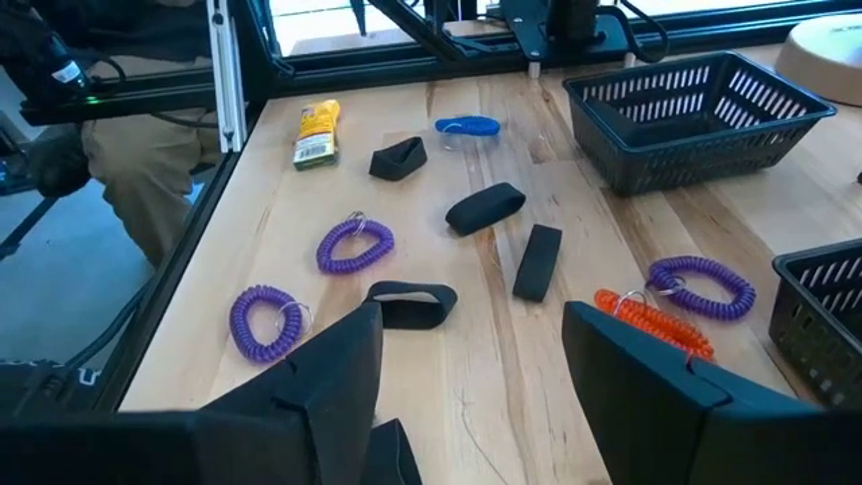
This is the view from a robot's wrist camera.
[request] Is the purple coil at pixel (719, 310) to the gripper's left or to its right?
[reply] right
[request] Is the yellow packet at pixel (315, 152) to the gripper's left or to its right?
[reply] left
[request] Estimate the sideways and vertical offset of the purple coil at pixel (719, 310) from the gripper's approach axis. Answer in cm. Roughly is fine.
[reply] right: 15 centimetres; down: 7 centimetres
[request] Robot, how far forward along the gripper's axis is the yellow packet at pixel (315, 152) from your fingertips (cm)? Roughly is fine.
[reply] 30 centimetres
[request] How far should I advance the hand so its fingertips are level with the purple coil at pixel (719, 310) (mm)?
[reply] 123 millimetres
